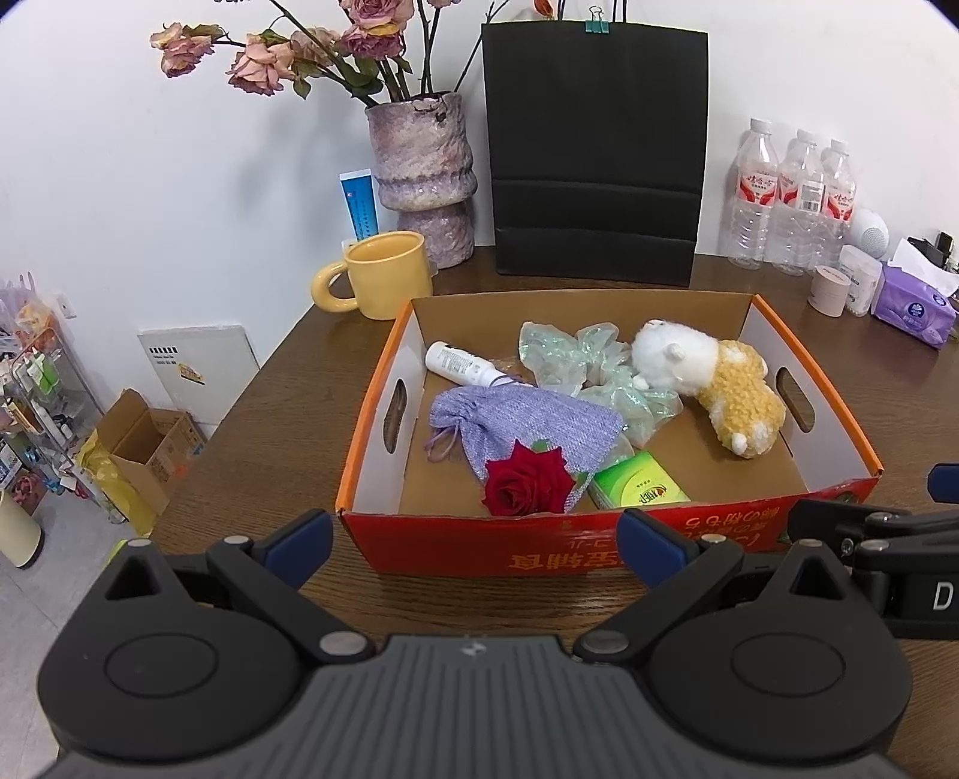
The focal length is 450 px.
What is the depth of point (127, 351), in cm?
102.4
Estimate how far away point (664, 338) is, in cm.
31.1
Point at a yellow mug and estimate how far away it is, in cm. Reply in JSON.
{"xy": [382, 275], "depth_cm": 47.4}
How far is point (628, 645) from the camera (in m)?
0.058
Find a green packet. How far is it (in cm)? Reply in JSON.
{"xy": [638, 489], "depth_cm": 27.4}
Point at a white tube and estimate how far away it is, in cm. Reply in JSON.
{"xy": [460, 364], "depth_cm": 38.3}
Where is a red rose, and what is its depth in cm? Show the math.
Location: (528, 487)
Endpoints: (486, 477), (577, 484)
Apparent size = sqrt((577 - 486)**2 + (484 - 477)**2) = 91 px
Physical size ~ 5.6 cm
Depth = focal length * physical size / apparent size = 450 * 5.6 / 91 = 27.7 cm
